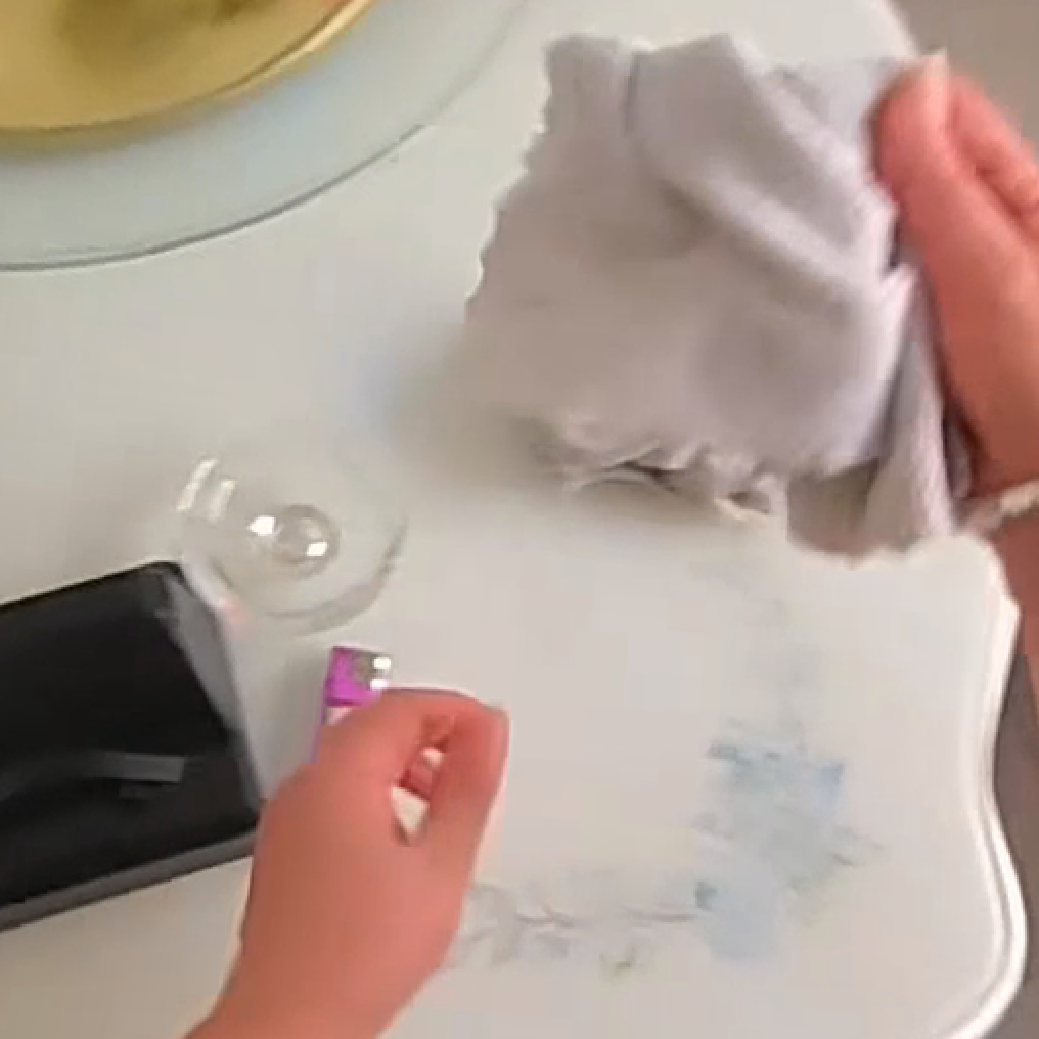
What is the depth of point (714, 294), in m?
0.319
